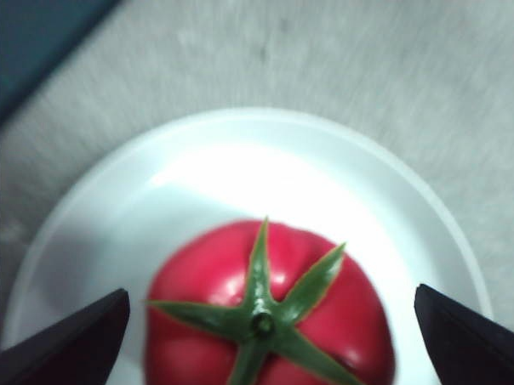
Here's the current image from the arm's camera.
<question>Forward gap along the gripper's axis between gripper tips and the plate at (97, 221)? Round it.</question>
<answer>2 in</answer>
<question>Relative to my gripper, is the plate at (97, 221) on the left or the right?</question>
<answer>Left</answer>
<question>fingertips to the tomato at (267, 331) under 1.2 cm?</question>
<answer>No</answer>
